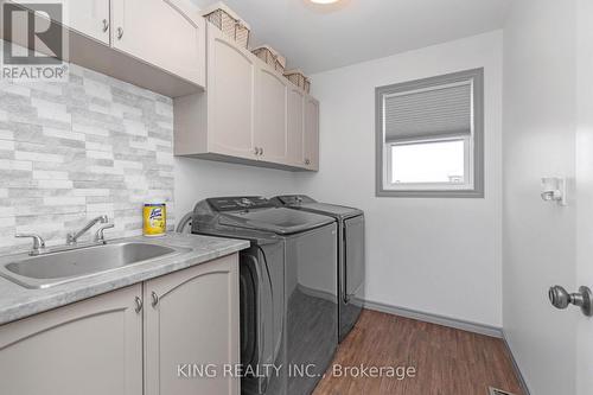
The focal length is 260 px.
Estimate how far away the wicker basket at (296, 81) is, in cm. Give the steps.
Edges: (285, 72), (310, 90)
Real size: about 31.5 cm
Size in pixels = sqrt((310 - 285)^2 + (90 - 72)^2) = 31 px
Distance from the camera = focal length * real size / size in pixels = 260 * 31.5 / 31 = 264.2 cm
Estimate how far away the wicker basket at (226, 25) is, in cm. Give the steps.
Edges: (204, 8), (248, 44)
Real size: about 36.7 cm
Size in pixels = sqrt((248 - 204)^2 + (44 - 8)^2) = 57 px
Distance from the camera = focal length * real size / size in pixels = 260 * 36.7 / 57 = 167.4 cm
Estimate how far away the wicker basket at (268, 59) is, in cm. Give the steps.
Edges: (252, 49), (284, 73)
Real size: about 32.7 cm
Size in pixels = sqrt((284 - 252)^2 + (73 - 49)^2) = 40 px
Distance from the camera = focal length * real size / size in pixels = 260 * 32.7 / 40 = 212.6 cm
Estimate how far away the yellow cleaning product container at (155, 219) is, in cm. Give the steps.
Edges: (154, 202), (154, 235)
Real size: about 19.4 cm
Size in pixels = 235 - 202 = 33 px
Distance from the camera = focal length * real size / size in pixels = 260 * 19.4 / 33 = 152.8 cm
